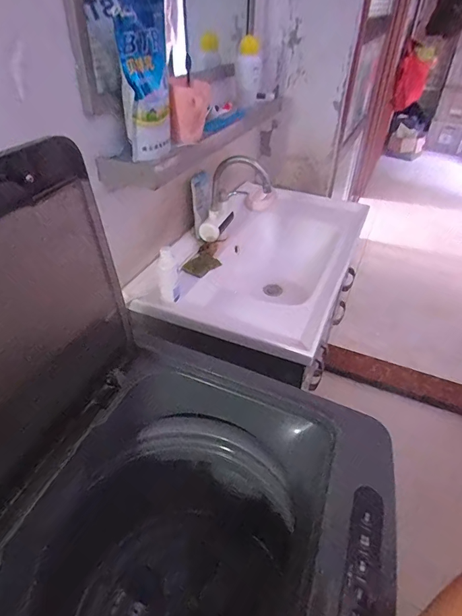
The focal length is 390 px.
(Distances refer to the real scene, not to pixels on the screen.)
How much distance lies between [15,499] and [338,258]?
3.339 feet

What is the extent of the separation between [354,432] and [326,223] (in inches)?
31.27

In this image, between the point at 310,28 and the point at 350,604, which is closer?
the point at 350,604

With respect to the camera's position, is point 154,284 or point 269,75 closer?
point 154,284

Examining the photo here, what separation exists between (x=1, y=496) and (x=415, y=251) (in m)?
2.260

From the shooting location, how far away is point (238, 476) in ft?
2.269

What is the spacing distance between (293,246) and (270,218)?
12.7 cm

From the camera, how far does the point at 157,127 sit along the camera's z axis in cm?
71.2

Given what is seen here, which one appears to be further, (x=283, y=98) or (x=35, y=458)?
(x=283, y=98)

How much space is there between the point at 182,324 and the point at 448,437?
1232mm

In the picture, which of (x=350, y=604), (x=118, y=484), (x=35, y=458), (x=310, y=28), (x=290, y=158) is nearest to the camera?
(x=350, y=604)

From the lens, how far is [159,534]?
0.867m

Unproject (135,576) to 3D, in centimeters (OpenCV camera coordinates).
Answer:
(-20.1, 56.3, 81.0)

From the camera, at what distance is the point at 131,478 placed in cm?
90.3

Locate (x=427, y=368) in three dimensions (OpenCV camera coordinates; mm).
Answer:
(937, 290, 1838)

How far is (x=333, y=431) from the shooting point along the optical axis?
1.900ft

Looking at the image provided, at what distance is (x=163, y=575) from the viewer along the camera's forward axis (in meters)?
0.826

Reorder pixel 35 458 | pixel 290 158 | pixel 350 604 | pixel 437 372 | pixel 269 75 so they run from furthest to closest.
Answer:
pixel 437 372, pixel 290 158, pixel 269 75, pixel 35 458, pixel 350 604

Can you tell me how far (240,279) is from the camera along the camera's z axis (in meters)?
1.152

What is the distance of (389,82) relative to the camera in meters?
2.169

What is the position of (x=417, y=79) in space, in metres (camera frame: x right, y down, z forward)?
(1.144, -1.404, 2.373)

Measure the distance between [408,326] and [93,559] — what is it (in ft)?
5.814

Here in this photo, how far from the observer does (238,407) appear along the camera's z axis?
63.0cm
